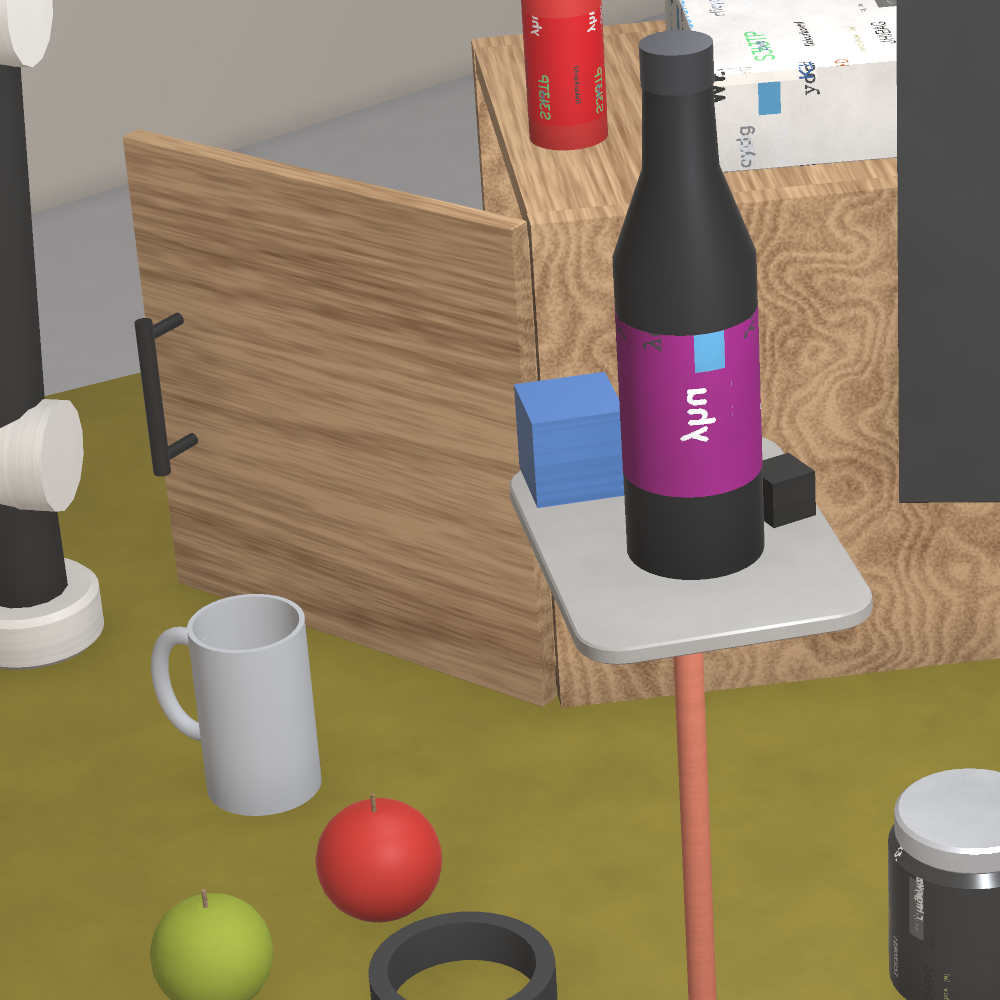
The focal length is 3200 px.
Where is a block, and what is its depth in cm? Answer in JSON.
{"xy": [787, 490], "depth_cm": 139.8}
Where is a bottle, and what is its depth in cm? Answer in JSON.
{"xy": [687, 334], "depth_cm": 131.3}
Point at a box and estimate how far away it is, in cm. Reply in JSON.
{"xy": [799, 79], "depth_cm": 176.9}
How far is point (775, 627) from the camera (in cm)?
132.8
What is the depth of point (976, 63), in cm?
169.0
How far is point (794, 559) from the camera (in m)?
1.377
